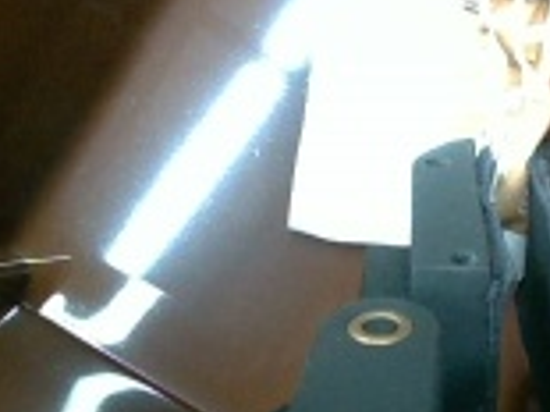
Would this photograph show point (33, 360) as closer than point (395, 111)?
No

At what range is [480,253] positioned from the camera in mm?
73

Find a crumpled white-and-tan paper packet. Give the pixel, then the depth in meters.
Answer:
(459, 58), 0.098 meters

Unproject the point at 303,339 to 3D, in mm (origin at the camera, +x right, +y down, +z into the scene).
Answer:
(5, 21, 123)

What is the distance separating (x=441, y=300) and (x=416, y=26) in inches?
1.68

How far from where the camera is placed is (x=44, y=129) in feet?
0.428

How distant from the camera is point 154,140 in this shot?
0.418ft

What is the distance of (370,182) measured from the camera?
0.326 ft

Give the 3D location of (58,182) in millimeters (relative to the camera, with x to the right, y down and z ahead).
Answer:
(-33, -4, 130)

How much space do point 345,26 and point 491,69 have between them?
20 mm

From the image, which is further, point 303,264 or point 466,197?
point 303,264

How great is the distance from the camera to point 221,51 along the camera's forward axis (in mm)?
126

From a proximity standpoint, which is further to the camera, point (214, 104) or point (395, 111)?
point (214, 104)

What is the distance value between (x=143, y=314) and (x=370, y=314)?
6.5 centimetres

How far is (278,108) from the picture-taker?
12.4cm

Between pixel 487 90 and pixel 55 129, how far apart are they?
0.070 meters

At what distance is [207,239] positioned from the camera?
12.6 centimetres

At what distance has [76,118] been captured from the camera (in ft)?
0.426
